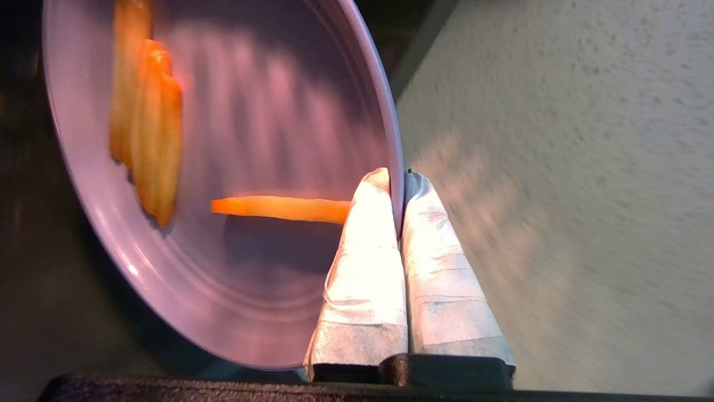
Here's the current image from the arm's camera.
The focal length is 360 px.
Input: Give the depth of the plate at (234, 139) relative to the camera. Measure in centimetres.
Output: about 17.2 cm
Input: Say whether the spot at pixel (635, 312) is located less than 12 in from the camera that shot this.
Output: yes
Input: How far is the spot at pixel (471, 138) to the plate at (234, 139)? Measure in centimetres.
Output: about 14.2 cm
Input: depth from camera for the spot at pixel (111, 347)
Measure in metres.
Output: about 0.270 m
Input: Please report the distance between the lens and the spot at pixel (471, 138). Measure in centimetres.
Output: about 22.7 cm
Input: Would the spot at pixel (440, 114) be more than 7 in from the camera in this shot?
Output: yes
